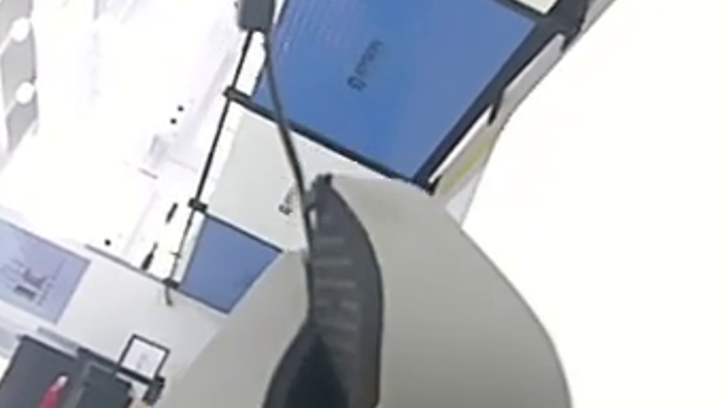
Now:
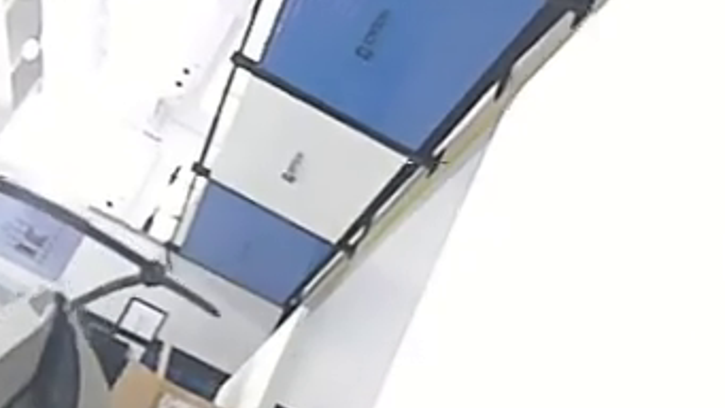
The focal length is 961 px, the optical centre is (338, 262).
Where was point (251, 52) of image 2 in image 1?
[244, 86]
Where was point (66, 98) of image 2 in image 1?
[61, 139]
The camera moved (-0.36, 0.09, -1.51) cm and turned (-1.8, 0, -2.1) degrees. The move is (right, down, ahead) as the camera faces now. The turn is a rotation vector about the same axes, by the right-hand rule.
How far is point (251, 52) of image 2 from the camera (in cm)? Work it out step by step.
In image 1: (244, 86)
Lens distortion: small
Corrected for the turn = (244, 86) rotated by (1.8, 0, 2.1) degrees = (251, 51)
Shift in y = 51 - 52 = -1 px, too small to triangulate
Depth by eye ≈ 425.7 cm
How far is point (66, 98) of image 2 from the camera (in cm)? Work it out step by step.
In image 1: (61, 139)
Lens distortion: small
Corrected for the turn = (61, 139) rotated by (1.8, 0, 2.1) degrees = (65, 98)
Shift in x = 65 - 66 = -1 px, too small to triangulate
Depth by eye ≈ 862.6 cm
